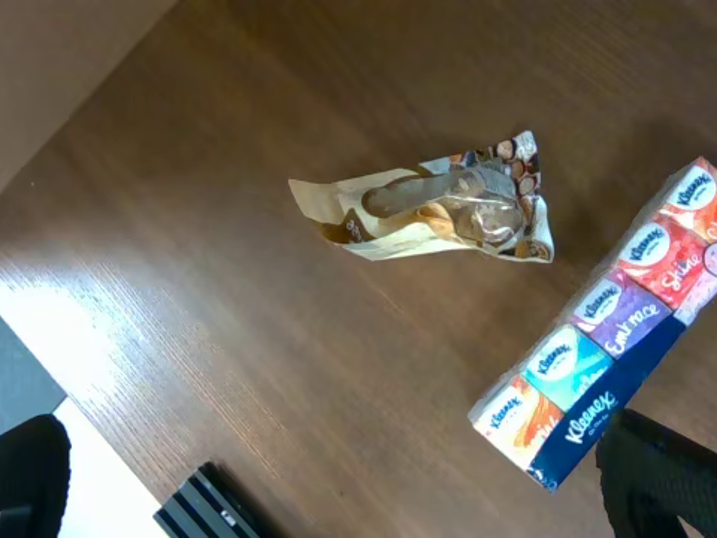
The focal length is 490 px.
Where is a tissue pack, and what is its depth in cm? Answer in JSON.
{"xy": [632, 313], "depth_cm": 35.2}
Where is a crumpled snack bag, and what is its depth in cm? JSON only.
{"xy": [438, 217], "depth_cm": 38.6}
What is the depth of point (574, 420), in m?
0.348
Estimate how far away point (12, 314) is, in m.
0.489
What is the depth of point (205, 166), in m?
0.477
